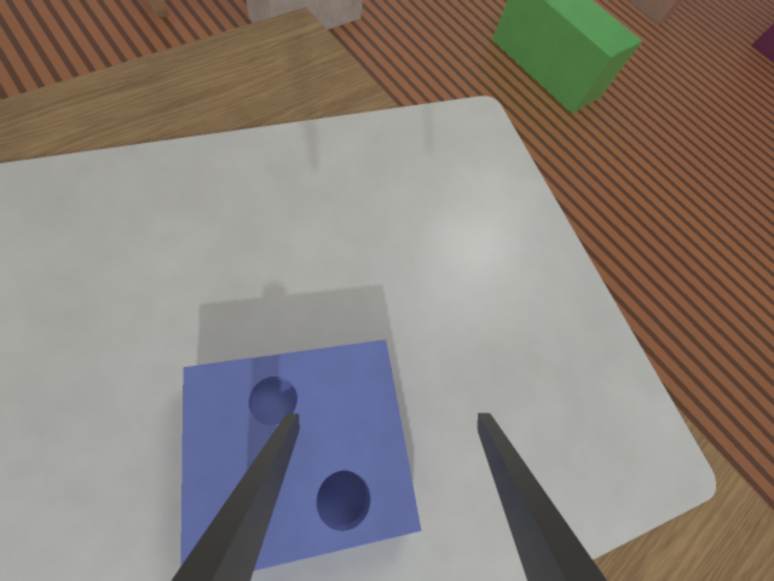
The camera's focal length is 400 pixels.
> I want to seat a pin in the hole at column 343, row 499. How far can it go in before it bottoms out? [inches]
0.9
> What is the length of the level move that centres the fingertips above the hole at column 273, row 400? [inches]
2.2
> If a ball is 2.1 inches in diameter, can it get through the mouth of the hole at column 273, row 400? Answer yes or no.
No
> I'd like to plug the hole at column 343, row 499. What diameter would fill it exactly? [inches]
1.1
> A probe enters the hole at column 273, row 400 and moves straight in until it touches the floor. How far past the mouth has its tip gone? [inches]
0.4
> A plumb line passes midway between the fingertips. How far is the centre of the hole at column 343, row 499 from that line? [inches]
1.3
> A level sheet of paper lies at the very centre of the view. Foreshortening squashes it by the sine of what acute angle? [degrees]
65
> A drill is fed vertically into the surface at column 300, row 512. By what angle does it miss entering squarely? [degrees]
0
